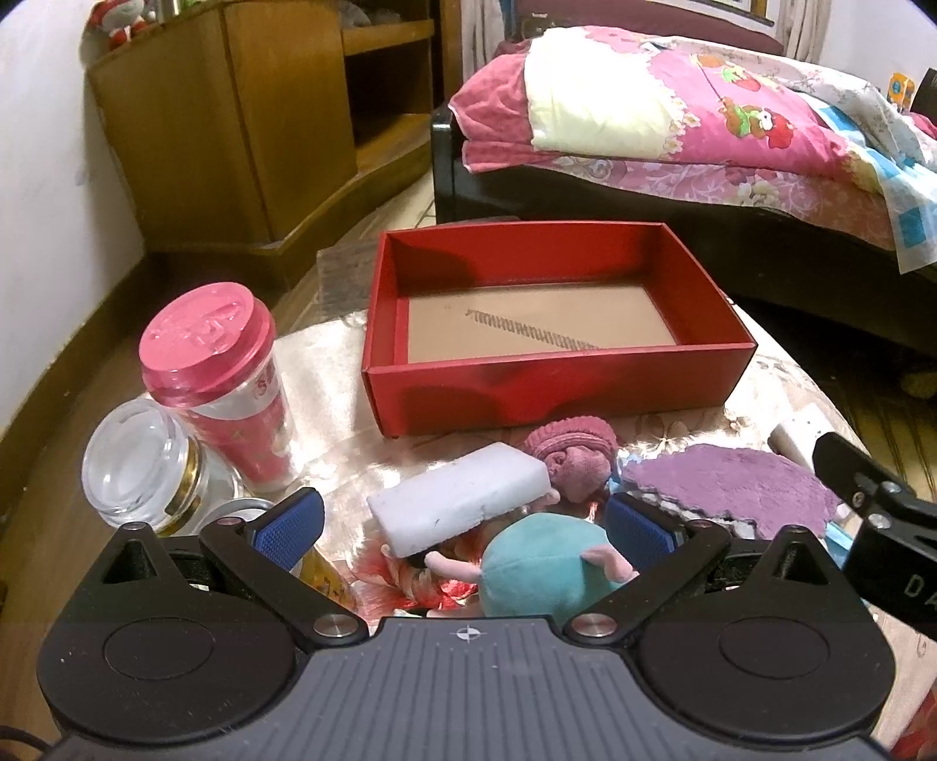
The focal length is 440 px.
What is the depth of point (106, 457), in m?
0.148
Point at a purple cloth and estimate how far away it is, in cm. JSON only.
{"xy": [717, 482], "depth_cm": 21.8}
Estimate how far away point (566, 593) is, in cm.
16.9
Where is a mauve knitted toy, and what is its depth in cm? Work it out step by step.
Pixel: (577, 450)
Opposite edges: (553, 422), (605, 483)
Size in the image = √((605 - 553)² + (483 - 422)²) = 80 px
Physical size ≈ 4.9 cm
Distance from the camera = focal length · physical size / size in the image = 440 · 4.9 / 80 = 26.9 cm
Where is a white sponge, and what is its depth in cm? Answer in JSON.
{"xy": [434, 506], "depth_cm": 22.4}
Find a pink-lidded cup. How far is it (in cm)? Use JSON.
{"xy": [206, 350], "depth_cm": 18.2}
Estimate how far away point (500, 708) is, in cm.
4.4
